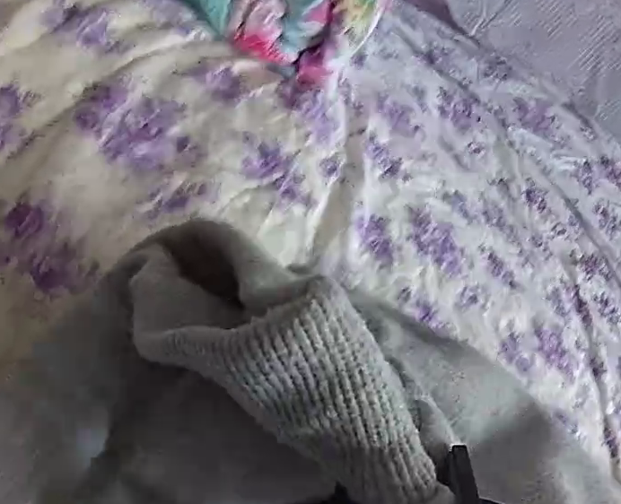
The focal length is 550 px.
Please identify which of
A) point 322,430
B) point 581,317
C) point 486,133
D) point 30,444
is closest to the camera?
point 322,430

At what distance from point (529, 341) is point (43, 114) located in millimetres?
415

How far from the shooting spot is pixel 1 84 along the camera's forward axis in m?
0.23

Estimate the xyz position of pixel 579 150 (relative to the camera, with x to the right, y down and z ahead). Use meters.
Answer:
(0.386, -0.160, 0.733)

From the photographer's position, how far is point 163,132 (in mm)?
291

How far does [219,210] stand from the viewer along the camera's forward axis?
27.7cm

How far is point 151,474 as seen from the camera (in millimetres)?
156

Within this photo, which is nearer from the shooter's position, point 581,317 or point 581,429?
point 581,429

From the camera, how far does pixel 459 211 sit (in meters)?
0.52

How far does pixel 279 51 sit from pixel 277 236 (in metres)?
0.17

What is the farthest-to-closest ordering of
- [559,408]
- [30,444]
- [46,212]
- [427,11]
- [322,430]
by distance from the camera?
[427,11] → [559,408] → [46,212] → [30,444] → [322,430]

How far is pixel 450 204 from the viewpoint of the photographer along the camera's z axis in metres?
0.51

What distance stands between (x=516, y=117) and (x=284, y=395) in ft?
2.29

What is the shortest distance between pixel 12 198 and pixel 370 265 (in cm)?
23.0

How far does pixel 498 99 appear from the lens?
70.5 centimetres

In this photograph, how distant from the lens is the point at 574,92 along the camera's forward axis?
743 millimetres

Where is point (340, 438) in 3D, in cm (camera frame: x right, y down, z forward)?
(0.5, 3.4, 9.8)

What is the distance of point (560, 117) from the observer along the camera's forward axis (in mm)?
719

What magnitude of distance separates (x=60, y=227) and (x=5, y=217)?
2.5cm

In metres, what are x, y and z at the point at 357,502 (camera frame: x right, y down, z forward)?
(0.008, 0.048, 0.098)

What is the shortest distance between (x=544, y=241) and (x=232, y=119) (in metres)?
0.46

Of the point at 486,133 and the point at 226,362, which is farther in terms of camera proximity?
the point at 486,133

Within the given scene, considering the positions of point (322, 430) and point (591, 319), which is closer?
point (322, 430)
